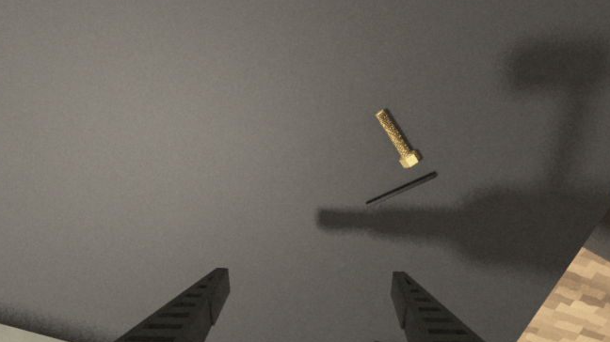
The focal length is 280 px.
if the hand moves 140 mm straight ahead, does it still fall short of the bolt @ (397, 141)
Yes or no? No.
End effector frame, image vertical: up or down toward the bolt @ (397, 141)? Answer in a sentence. Go up.
How far do the fingertips need to slide left or right to match up with the bolt @ (397, 141)? Tell me briefly. Approximately 63 mm to the right.
How should the TCP move, along its own three axes, to reach the driver bit @ (401, 189)? Answer in a sentence. Shift 70 mm to the right, 22 mm up and 85 mm forward.
Give me the side offset to the point at (11, 226), measured from the fingertips. Tell me briefly. Close to 255 mm to the left.
